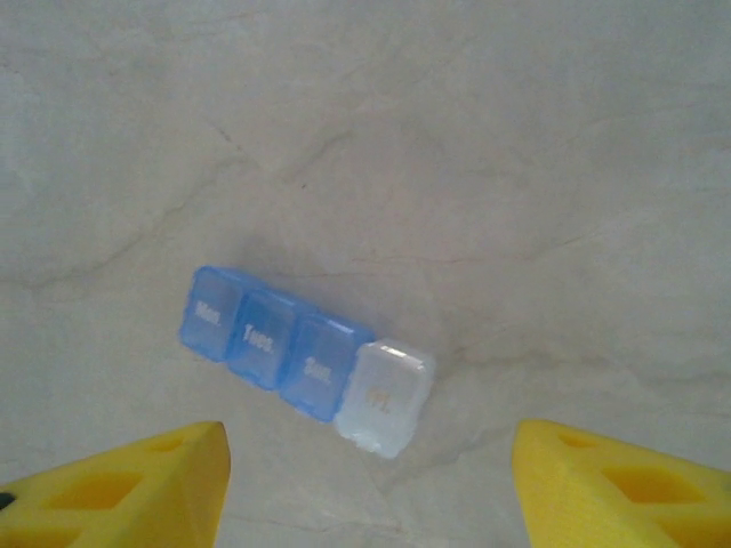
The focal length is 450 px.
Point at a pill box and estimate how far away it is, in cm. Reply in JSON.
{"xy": [306, 355], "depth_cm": 18.3}
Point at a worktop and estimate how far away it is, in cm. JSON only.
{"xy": [480, 137], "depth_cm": 17.7}
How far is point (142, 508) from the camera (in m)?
0.060
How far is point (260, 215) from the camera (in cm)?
21.7
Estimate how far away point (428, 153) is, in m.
0.185
